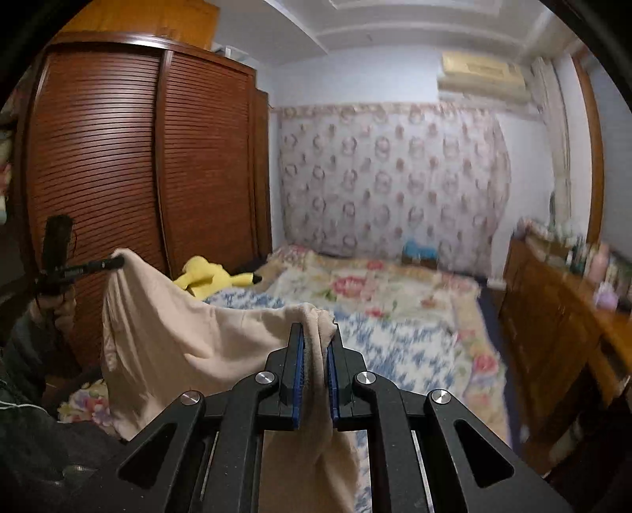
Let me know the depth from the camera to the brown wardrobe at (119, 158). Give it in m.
0.745 m
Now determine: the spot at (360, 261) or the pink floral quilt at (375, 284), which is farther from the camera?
the spot at (360, 261)
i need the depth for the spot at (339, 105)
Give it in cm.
197.6 cm
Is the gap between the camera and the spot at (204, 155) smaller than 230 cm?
yes
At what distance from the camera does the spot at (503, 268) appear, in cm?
180.9 cm
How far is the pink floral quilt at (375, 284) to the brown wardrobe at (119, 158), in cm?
151.8 cm
